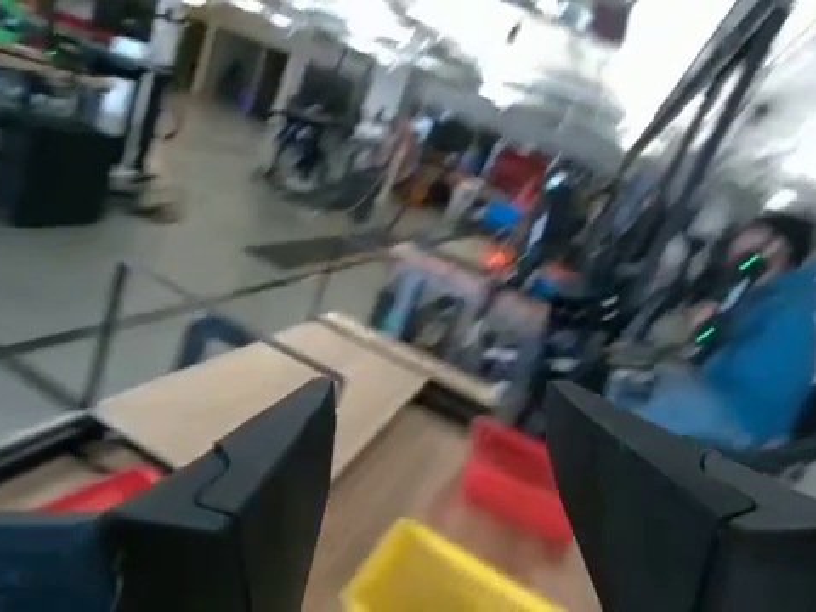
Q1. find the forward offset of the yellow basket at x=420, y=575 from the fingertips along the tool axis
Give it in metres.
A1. 0.257

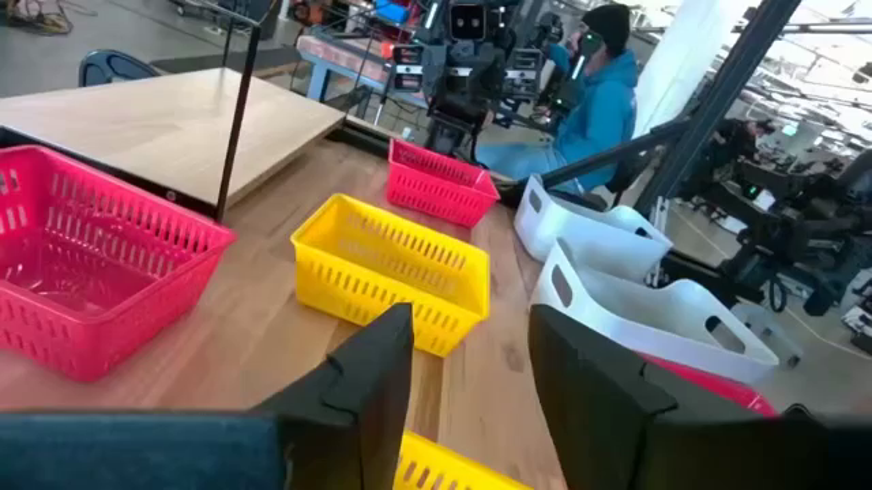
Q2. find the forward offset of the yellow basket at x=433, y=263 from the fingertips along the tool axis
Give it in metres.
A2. 0.293

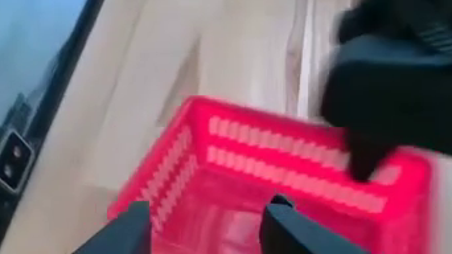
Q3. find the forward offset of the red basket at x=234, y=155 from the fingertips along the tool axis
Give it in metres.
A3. 0.230

